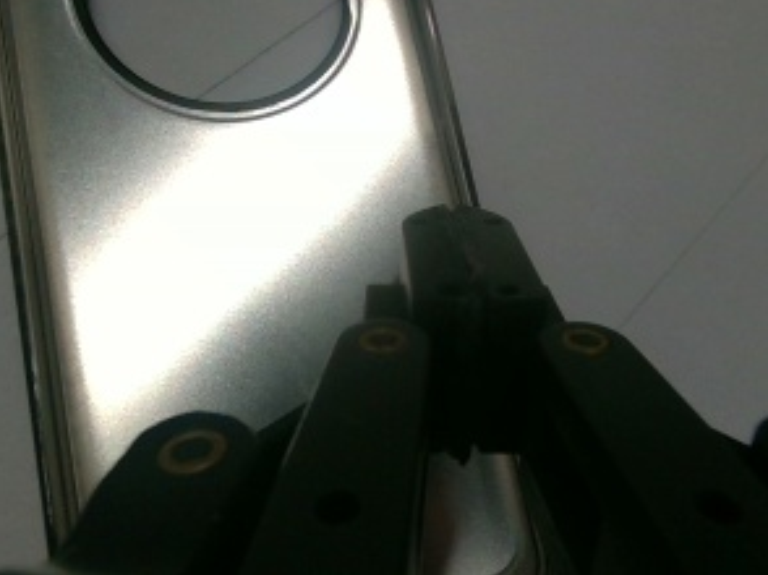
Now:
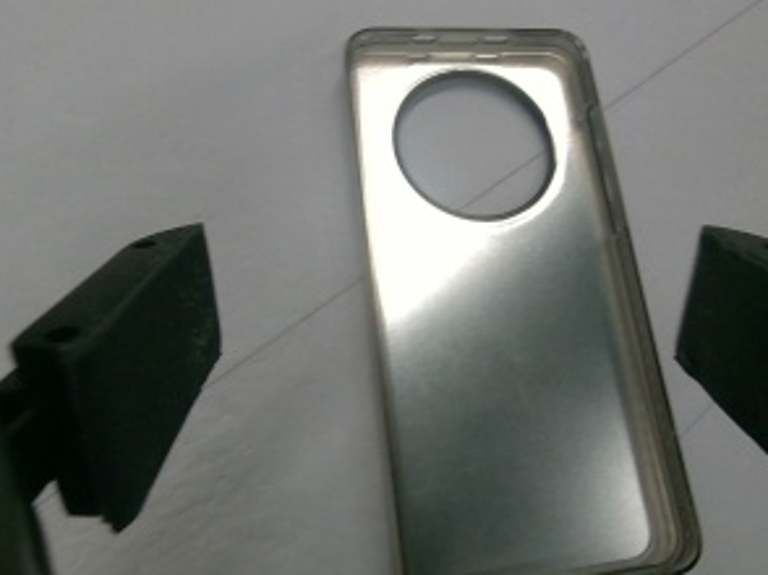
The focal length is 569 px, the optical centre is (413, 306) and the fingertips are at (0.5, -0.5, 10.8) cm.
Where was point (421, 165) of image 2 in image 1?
[132, 33]
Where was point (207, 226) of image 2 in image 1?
out of view
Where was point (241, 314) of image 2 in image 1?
out of view
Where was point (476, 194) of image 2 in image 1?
[228, 72]
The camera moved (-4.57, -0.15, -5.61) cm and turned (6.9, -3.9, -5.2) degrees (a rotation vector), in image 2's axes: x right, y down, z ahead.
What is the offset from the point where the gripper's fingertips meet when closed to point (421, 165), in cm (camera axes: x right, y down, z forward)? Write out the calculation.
Same point in image 1: (132, 33)
Lens distortion: small
Corrected for the turn = (132, 33) rotated by (-6.9, 3.9, 5.2) degrees = (212, 99)
Shift in x = 212 - 421 = -209 px
Pixels from centre = 212 - 413 = -201 px
Depth = (focal length * move right - pixels from centre * move ahead) / shift = (569 * (-4.57) - (-201) * (-5.61)) / (-209) = (-2600.33 - 1127.61) / (-209) = -3727.94 / (-209) = 17.8 cm
Right of the camera = (x - centre x) * depth / focal length = (421 - 413) * 17.8 / 569 = 0.3 cm
Down from the camera = (y - centre y) * depth / focal length = (165 - 306) * 17.8 / 569 = -4.4 cm
From the fingertips = (right, down, depth) - fingertips = (0.3, -4.4, 17.8) - (0.5, -0.5, 10.8) = (-0.2, -3.9, 7.0) cm
Between the fingers? no
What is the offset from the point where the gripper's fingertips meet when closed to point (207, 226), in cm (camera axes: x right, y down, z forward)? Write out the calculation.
Same point in image 1: out of view, so can't triangulate
Depth by eye ≈ 16.0 cm
Right of the camera = (x - centre x) * depth / focal length = (207 - 413) * 16.0 / 569 = -5.8 cm
Down from the camera = (y - centre y) * depth / focal length = (226 - 306) * 16.0 / 569 = -2.2 cm
From the fingertips = (right, down, depth) - fingertips = (-5.8, -2.2, 16.0) - (0.5, -0.5, 10.8) = (-6.3, -1.7, 5.2) cm
Between the fingers? no
